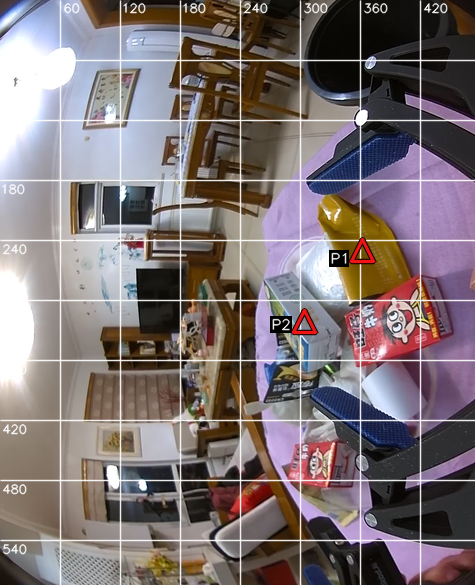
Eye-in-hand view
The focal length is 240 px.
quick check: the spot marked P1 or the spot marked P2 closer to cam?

the spot marked P1

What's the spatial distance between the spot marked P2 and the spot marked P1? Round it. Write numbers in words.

eight centimetres

